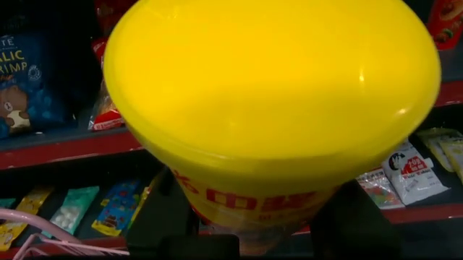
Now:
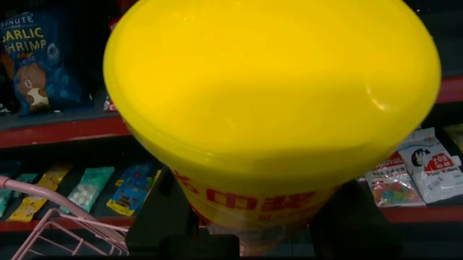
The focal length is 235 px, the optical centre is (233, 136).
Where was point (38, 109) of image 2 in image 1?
[19, 131]
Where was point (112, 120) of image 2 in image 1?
[97, 140]
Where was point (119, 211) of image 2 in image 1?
[105, 232]
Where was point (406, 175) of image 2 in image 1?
[385, 179]
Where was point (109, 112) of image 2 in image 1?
[94, 131]
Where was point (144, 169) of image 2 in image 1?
[130, 187]
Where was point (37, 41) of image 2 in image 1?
[18, 63]
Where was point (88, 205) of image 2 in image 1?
[72, 228]
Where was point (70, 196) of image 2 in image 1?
[52, 220]
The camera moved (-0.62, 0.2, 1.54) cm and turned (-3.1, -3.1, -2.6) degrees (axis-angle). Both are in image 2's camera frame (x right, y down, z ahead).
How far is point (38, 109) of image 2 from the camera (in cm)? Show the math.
Match in image 1: (19, 131)
Lens distortion: too large to triangulate
Estimated depth ≈ 57.1 cm
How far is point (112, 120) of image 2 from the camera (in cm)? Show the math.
Match in image 1: (97, 140)
Lens distortion: small
With the camera's turn undone = (97, 140) rotated by (3.1, 3.1, 2.6) degrees = (114, 122)
Shift in x = 114 - 112 = 2 px, too small to triangulate
Estimated depth ≈ 50.1 cm
